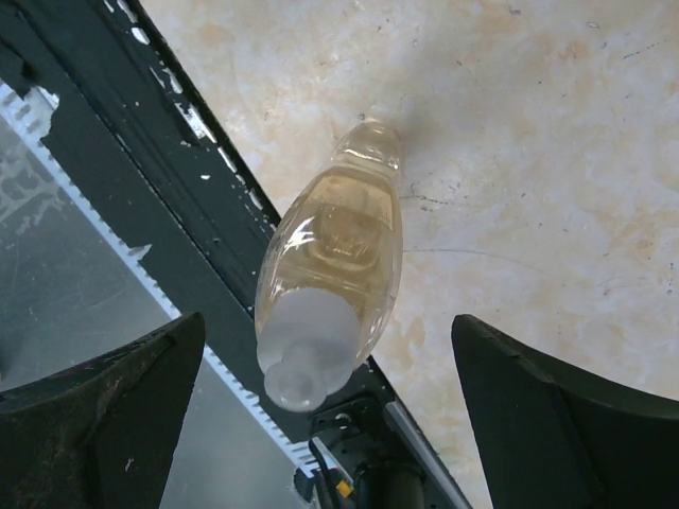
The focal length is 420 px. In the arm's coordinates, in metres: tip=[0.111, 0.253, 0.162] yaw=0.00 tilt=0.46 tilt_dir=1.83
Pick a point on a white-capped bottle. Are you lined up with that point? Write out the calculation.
White-capped bottle: pixel (331, 269)
Going straight down, the gripper lands at: (328, 314)
Gap right in the image ≈ 0.001 m
Gap up in the image ≈ 0.021 m
Image right, in the arm's axes = (cos(yaw), sin(yaw)) = (cos(0.00), sin(0.00)) = (1.000, 0.000)
Image up, in the arm's axes = (-sin(yaw), cos(yaw)) = (0.000, 1.000)
Move = gap right × image right + gap up × image up = 0.001 × (1.000, 0.000) + 0.021 × (0.000, 1.000) = (0.001, 0.021) m
Goal = tip + move = (0.111, 0.253) + (0.001, 0.021) = (0.112, 0.274) m
Distance to move = √(0.001² + 0.021²) = 0.021 m
Lined up (within 0.02 m)? 0.021 ≥ 0.02, so no
